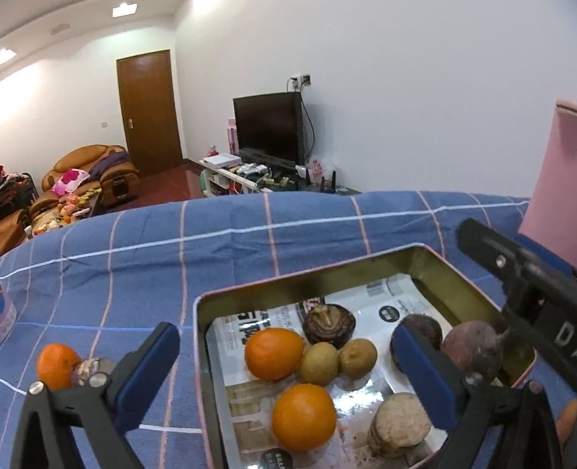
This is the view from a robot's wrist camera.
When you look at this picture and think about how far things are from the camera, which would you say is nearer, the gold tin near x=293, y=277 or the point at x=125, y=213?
The gold tin near x=293, y=277.
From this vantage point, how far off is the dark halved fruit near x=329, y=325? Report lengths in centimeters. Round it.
Approximately 17 cm.
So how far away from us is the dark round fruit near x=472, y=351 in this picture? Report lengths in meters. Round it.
Approximately 0.11 m.
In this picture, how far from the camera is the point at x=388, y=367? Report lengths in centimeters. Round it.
Approximately 16 cm.
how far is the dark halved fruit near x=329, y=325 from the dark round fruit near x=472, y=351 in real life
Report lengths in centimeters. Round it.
Approximately 10 cm.
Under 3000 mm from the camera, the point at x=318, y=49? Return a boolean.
True
